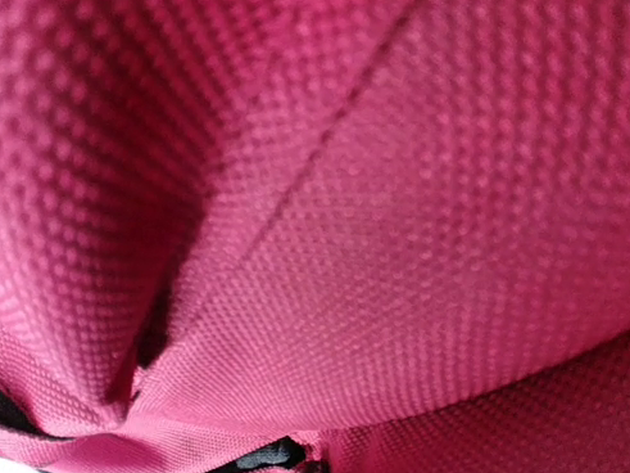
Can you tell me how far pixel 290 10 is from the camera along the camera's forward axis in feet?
0.123

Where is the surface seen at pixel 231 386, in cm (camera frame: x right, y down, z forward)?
(-1.3, 2.3, 6.4)

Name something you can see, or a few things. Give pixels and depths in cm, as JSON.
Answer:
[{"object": "red fabric", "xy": [452, 266], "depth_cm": 4.5}]

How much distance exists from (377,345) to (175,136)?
0.034 meters

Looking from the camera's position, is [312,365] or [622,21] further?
[312,365]

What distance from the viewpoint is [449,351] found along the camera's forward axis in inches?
1.97

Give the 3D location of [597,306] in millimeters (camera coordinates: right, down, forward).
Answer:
(31, 8, 41)

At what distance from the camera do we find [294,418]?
0.217ft

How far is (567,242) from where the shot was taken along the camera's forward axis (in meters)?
0.039

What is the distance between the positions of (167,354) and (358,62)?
50 mm

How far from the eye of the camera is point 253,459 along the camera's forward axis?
9.9 cm

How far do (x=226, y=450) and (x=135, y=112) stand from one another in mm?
84

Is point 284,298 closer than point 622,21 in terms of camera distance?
No

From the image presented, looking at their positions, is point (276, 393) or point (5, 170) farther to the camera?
point (276, 393)

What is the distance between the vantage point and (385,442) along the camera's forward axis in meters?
0.063

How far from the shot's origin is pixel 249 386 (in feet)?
0.208

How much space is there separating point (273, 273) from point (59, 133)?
0.029 meters

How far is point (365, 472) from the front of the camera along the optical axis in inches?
2.49
